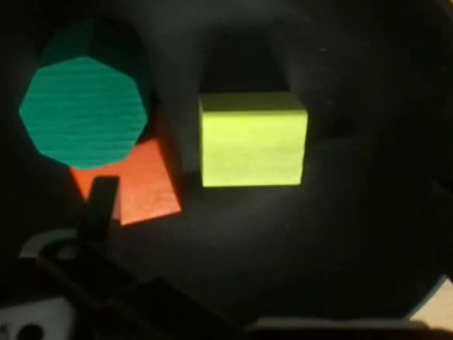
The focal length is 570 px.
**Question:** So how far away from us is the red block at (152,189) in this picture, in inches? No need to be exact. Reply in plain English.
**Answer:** The range from the camera to the red block at (152,189) is 8 in.

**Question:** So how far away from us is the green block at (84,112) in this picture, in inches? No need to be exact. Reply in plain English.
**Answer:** The range from the camera to the green block at (84,112) is 7 in.

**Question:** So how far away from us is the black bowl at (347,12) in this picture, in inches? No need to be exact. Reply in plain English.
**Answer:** The range from the camera to the black bowl at (347,12) is 7 in.

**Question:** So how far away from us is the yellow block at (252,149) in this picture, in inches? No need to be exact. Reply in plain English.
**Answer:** The range from the camera to the yellow block at (252,149) is 8 in.

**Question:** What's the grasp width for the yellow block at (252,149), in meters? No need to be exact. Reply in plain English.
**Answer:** The yellow block at (252,149) measures 0.03 m across.

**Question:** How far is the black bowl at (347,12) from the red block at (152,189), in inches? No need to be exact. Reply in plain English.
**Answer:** Measured point to point, the black bowl at (347,12) and the red block at (152,189) are 3 in apart.

